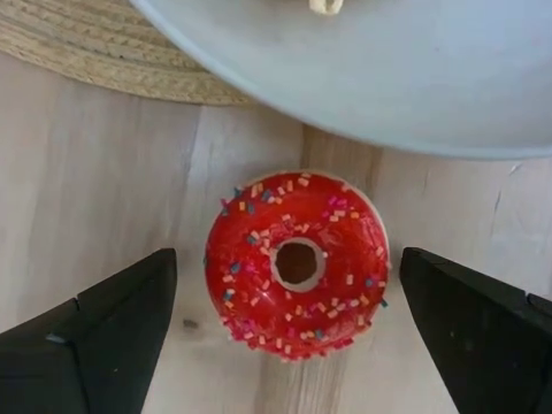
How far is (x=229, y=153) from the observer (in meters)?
0.11

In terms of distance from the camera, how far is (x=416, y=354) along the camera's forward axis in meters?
0.11

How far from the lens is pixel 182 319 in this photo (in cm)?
11.2

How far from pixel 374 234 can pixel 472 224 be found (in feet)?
0.13

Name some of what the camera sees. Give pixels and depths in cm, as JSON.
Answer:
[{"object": "red sprinkled donut", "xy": [297, 265], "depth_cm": 10.3}]

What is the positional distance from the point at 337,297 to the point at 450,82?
0.207 ft

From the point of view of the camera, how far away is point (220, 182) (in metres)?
0.11

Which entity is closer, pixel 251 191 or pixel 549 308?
pixel 549 308

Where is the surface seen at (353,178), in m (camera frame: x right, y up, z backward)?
(0.023, 0.008, -0.112)

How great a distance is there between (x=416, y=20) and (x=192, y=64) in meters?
0.06

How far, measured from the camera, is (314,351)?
0.308 ft

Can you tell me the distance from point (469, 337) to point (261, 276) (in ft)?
0.16

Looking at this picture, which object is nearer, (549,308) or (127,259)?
(549,308)

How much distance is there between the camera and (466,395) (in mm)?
81

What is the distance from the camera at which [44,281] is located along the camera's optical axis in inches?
4.35

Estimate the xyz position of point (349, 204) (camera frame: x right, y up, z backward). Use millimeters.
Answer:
(18, 1, -92)

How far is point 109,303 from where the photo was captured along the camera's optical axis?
69mm

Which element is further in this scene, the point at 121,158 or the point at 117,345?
the point at 121,158
